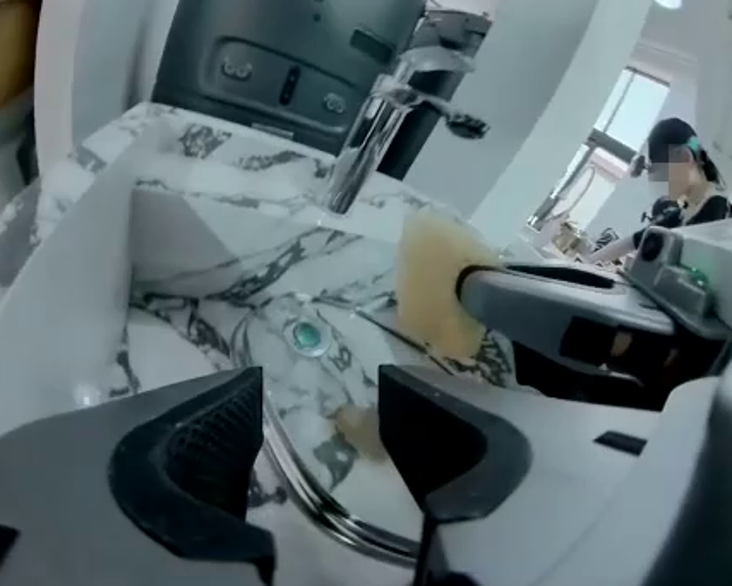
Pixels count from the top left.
**Question:** distance camera the point at <307, 230>
I need it in mm. Roughly is fine.
**Answer:** around 238 mm

**Question:** distance camera the point at <419, 328>
I need it in mm. Roughly is fine.
**Answer:** around 161 mm

**Question:** distance camera the point at <486, 129>
I need it in mm. Roughly is fine.
**Answer:** around 137 mm

**Question:** distance camera the point at <302, 251>
I need it in mm. Roughly is fine.
**Answer:** around 257 mm

**Question:** distance camera the point at <213, 110>
I need it in mm. Roughly is fine.
**Answer:** around 390 mm

**Question:** distance camera the point at <304, 167>
I need it in mm. Roughly is fine.
**Answer:** around 262 mm

**Question:** Find the real distance, not the image one, between the point at <419, 328> and the point at <213, 110>. I need it in mm. Roughly is fine.
**Answer:** around 571 mm

**Question:** What's the camera depth reading for the point at <132, 110> (mm)? Roughly is fine.
**Answer:** around 133 mm

